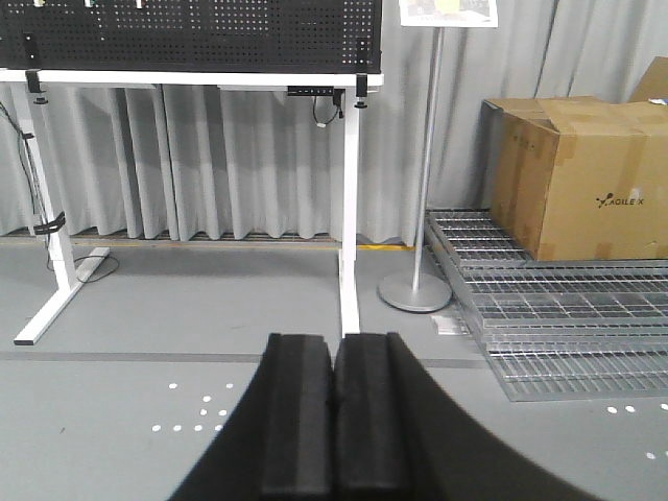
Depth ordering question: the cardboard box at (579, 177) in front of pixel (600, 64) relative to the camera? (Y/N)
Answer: Y.
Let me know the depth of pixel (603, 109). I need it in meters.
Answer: Around 1.843 m.
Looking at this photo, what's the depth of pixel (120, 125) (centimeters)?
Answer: Around 216.4 cm.
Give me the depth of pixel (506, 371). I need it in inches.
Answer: Around 61.6 in.
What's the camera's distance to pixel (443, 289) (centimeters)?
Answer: Around 198.0 cm.
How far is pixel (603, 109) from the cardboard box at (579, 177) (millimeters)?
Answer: Around 335 mm.
